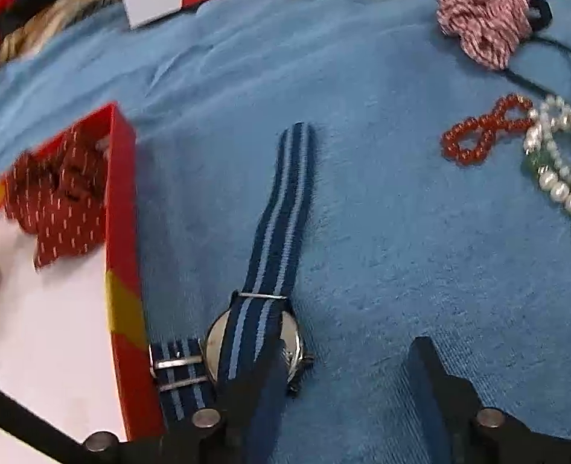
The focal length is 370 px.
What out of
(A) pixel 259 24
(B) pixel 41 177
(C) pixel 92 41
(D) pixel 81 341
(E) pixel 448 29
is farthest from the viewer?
(C) pixel 92 41

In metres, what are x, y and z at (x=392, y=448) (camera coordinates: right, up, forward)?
(0.034, -0.073, 0.106)

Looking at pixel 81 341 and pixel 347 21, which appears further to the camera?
pixel 347 21

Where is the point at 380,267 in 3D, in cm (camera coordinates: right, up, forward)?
(3.8, -1.4, 14.4)

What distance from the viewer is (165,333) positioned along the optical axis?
0.501ft

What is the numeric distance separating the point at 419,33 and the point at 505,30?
60 mm

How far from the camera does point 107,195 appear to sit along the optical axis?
0.511 ft

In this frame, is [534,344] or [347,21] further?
[347,21]

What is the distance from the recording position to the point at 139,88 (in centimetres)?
27.1

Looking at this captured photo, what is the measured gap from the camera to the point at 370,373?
0.12 m

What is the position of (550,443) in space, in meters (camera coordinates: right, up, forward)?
(0.056, -0.047, 0.056)

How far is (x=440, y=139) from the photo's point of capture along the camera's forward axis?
0.563ft

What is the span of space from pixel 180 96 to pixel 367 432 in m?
0.23

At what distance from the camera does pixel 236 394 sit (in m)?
0.09

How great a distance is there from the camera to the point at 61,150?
18.4 centimetres

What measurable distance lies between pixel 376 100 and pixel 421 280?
0.357ft

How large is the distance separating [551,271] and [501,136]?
8.0cm

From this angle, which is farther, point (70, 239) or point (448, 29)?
point (448, 29)

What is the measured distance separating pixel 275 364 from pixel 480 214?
10.8 cm

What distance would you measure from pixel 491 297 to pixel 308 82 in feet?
0.53

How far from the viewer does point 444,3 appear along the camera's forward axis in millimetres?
200

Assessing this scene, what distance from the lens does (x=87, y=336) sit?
15.3 cm

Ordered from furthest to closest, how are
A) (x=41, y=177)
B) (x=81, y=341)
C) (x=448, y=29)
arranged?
(x=448, y=29)
(x=41, y=177)
(x=81, y=341)
